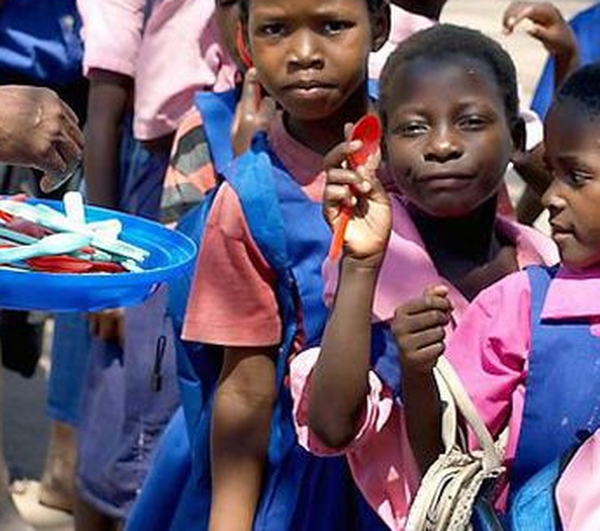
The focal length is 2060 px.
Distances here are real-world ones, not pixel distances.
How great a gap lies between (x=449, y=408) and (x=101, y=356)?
1.56 metres

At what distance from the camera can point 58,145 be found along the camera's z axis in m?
2.45

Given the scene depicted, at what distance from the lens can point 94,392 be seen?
161 inches

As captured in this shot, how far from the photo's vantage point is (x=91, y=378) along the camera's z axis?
13.5 ft

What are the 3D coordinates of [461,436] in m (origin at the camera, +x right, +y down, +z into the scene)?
(0.21, 0.22, 2.66)

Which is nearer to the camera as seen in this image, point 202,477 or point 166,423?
point 202,477

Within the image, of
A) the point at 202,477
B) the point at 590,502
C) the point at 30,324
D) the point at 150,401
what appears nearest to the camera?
the point at 590,502

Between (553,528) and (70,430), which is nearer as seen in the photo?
(553,528)

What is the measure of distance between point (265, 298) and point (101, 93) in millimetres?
1254

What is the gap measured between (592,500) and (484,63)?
2.34 ft

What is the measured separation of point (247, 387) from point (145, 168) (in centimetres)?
120

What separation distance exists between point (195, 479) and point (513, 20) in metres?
1.09

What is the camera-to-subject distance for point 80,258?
2715 millimetres

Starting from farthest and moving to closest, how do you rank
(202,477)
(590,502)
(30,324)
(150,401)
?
(30,324) → (150,401) → (202,477) → (590,502)

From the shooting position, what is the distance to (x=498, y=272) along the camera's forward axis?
9.60ft

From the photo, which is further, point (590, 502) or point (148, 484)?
point (148, 484)

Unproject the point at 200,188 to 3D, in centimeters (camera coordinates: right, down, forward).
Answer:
(-17, -13, 361)

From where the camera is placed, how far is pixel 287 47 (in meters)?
3.01

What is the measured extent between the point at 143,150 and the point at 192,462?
0.99 m

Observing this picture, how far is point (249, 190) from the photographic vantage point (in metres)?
2.91

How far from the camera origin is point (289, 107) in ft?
9.89

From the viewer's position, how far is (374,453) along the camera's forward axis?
2816 millimetres

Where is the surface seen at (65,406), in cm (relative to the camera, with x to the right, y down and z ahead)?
(-52, 31, 451)
